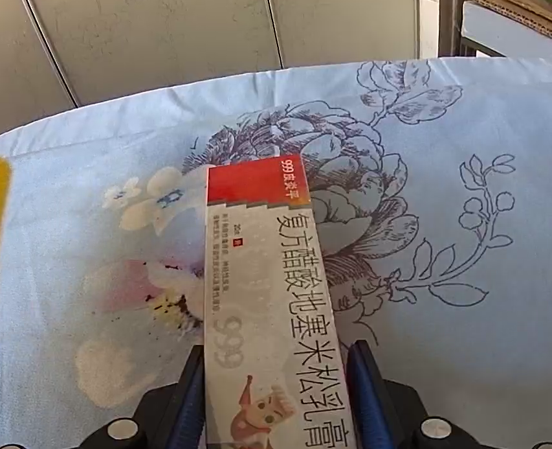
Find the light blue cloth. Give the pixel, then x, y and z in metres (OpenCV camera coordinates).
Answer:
(505, 342), at (0.078, 0.039, 0.116)

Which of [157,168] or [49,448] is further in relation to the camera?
[157,168]

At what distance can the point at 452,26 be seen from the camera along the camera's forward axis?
0.988 ft

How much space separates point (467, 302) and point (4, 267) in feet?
0.742

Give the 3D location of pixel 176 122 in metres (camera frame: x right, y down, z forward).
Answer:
(-0.058, -0.060, 0.226)

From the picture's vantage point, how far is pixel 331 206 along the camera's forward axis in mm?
172

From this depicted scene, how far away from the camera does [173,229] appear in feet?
0.591

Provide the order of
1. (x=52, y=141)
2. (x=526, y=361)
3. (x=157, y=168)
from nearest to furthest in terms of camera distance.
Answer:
(x=526, y=361), (x=157, y=168), (x=52, y=141)

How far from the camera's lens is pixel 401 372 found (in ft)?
0.388

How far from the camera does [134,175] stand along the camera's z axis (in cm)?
20.9

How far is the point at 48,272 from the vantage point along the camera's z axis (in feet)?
0.576

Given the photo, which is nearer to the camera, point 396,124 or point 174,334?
point 174,334

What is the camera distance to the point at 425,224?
15.7cm

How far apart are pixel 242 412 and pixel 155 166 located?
0.150m

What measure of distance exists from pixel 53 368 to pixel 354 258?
133 millimetres

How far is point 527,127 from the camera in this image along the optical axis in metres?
0.170

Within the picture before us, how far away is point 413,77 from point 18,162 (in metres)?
0.267

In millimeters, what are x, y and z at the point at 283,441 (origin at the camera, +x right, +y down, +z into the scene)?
(2, 56, 92)
